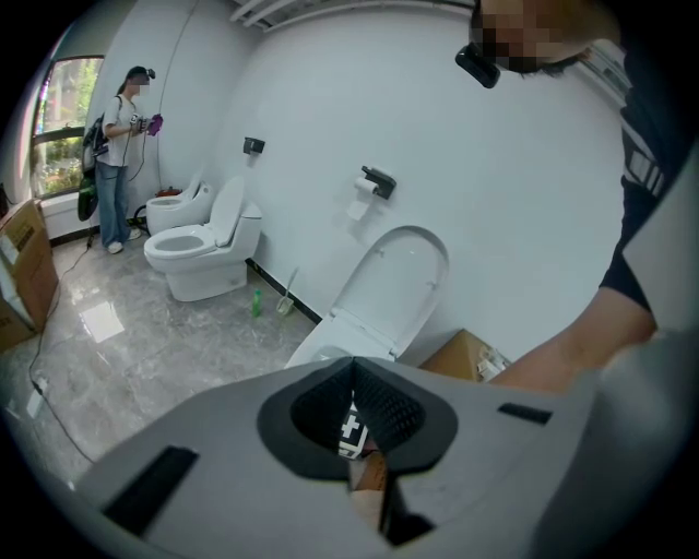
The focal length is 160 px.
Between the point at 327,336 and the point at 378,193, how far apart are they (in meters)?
0.724

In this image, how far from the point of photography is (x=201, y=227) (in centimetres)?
88.0

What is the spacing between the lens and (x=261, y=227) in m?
1.233

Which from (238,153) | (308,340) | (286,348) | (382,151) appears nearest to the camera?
(308,340)

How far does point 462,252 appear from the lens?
701mm

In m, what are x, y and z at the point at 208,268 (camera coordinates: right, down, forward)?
(-0.901, -0.068, 0.857)

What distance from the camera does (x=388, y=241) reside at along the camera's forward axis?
0.659 metres

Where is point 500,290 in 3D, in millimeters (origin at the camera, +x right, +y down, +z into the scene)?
(759, 62, 656)

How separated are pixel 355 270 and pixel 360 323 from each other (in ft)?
0.804

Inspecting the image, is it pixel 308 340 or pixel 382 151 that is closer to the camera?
pixel 308 340

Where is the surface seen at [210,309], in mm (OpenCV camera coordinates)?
(-944, 210, 910)

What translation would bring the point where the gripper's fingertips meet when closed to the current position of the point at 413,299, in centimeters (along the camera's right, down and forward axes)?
(25.9, 3.5, 55.3)

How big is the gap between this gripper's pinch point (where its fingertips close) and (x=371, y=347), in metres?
0.640

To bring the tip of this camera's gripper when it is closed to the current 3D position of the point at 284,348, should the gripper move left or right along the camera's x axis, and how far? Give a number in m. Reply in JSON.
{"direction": "left", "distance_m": 0.426}

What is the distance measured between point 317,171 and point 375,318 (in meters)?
0.908

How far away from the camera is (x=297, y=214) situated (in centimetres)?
104.4

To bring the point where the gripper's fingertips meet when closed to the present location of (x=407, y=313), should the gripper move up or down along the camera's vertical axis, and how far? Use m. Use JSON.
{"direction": "down", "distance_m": 0.098}

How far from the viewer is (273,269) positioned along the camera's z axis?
4.255 ft

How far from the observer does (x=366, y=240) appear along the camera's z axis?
89.7 centimetres

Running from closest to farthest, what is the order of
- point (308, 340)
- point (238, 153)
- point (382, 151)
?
point (308, 340)
point (382, 151)
point (238, 153)

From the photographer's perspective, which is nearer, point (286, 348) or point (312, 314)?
point (286, 348)

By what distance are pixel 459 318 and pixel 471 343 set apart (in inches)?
5.94

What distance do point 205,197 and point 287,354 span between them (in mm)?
1512

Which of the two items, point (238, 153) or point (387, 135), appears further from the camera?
point (238, 153)

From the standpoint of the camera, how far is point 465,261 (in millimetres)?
705

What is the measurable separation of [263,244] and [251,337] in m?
0.760

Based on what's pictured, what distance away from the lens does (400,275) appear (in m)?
0.670
